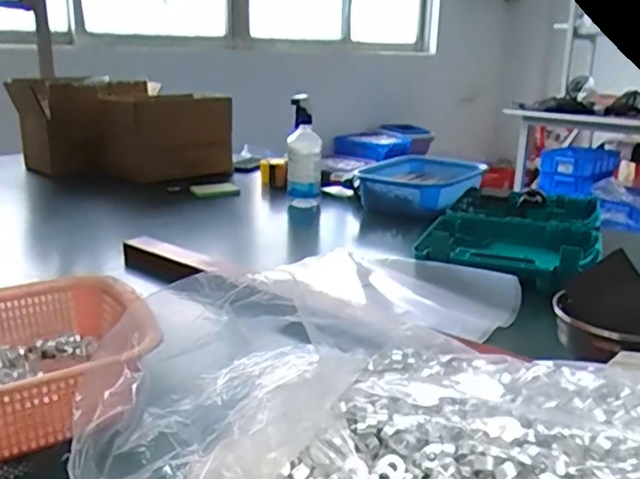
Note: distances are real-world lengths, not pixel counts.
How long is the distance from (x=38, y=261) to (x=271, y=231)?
18.24 inches

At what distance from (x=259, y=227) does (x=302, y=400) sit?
3.114 feet

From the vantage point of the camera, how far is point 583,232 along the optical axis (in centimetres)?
96.0

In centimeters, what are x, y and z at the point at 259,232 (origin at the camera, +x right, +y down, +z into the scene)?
(-12.8, -1.4, 132.1)

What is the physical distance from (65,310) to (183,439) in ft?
0.924

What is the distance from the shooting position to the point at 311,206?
1220mm

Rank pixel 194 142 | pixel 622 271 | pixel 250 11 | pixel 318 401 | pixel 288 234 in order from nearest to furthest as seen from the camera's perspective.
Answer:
pixel 318 401 → pixel 622 271 → pixel 288 234 → pixel 194 142 → pixel 250 11

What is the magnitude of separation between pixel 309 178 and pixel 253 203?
0.240 metres

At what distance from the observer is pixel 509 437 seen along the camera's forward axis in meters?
0.429

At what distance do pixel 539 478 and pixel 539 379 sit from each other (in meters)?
0.114

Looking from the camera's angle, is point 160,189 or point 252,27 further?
point 252,27

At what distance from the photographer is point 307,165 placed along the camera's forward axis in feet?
3.830

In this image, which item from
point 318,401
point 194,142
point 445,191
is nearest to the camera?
point 318,401

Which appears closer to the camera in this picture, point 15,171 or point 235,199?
point 235,199

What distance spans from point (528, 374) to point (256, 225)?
903mm

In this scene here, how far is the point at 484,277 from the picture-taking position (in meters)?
0.782

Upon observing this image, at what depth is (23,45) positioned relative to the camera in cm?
227.0

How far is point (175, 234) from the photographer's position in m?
1.284

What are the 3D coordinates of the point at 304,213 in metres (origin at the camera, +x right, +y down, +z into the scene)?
(-0.030, -0.051, 1.233)

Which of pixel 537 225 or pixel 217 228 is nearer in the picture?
pixel 537 225

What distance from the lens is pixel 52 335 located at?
0.612 m

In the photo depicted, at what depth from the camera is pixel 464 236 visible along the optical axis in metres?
0.998

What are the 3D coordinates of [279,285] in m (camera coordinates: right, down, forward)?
(-0.028, 0.033, 0.439)
